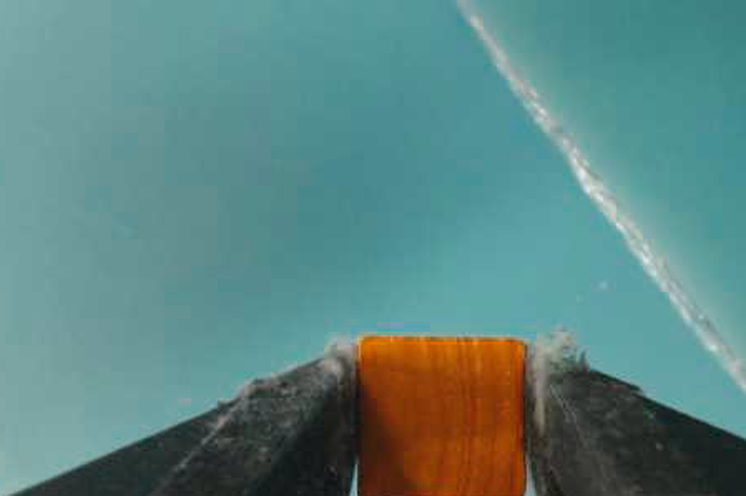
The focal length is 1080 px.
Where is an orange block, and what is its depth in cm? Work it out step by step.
Pixel: (444, 417)
Edge pixels: (359, 420), (525, 420)
Size in the image = 525 − 359 = 166 px
Real size ≈ 2.2 cm
Distance from the camera = focal length × real size ÷ size in the image = 1080 × 2.2 ÷ 166 = 14.3 cm
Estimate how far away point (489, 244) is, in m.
0.314
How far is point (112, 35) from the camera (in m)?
0.325
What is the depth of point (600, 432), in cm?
11.2
